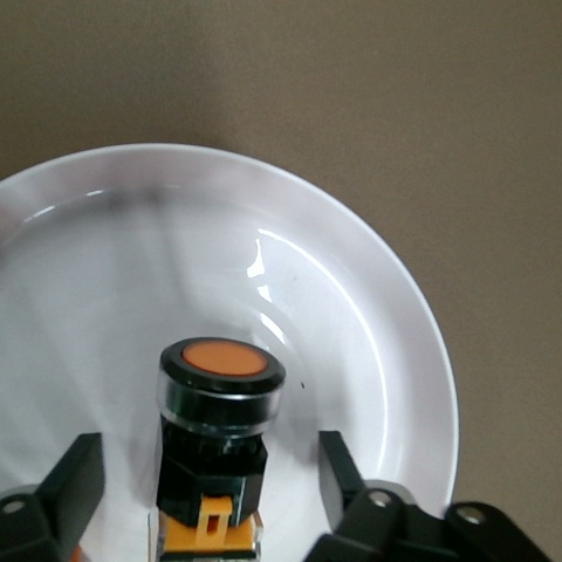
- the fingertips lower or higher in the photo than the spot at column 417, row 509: higher
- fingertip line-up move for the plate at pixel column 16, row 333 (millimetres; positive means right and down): -56, -48
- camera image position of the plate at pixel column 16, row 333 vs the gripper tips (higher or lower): higher
